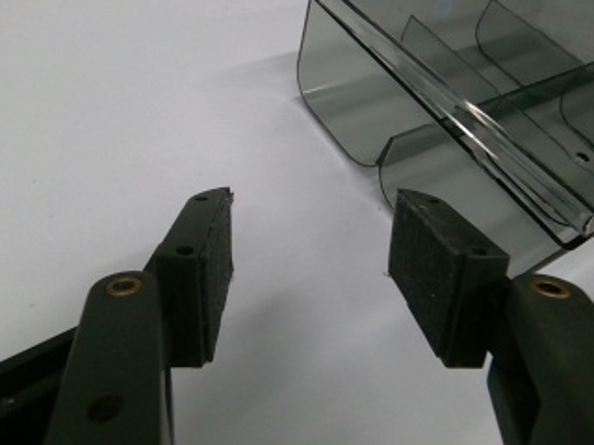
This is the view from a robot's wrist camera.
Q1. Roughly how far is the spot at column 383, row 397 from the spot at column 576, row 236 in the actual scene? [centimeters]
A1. 7 cm

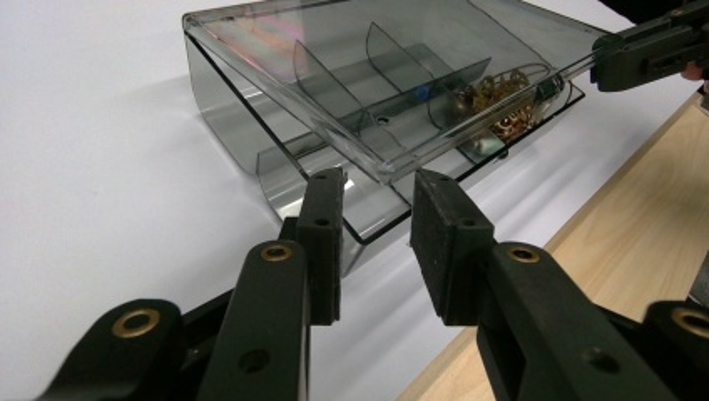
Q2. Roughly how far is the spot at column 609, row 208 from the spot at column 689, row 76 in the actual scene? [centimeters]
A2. 9 cm

